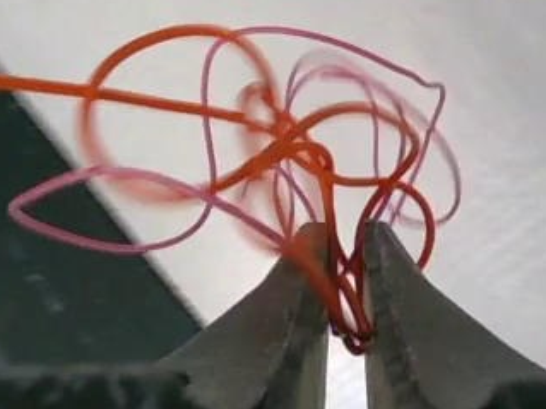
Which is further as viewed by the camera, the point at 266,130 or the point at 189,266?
the point at 189,266

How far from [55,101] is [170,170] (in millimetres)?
69

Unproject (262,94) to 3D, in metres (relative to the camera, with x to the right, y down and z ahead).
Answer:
(-0.003, -0.043, 0.286)

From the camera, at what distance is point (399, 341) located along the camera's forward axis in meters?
0.086

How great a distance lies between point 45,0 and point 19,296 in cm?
15.8

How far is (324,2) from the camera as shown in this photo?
0.259 metres

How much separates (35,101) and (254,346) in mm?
296

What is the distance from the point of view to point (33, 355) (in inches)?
16.25

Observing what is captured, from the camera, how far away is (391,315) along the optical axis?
0.310 feet

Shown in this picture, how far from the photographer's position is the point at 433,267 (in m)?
0.268

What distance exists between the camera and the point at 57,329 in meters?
0.396

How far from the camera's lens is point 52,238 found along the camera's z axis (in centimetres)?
37.7

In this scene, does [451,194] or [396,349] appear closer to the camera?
[396,349]

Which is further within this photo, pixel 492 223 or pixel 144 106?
pixel 144 106

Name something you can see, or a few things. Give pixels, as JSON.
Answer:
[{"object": "cables", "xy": [295, 149]}]

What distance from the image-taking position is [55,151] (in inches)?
14.04

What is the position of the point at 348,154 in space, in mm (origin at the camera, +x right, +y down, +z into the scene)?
(28, -19, 272)

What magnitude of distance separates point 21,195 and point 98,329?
2.99 inches
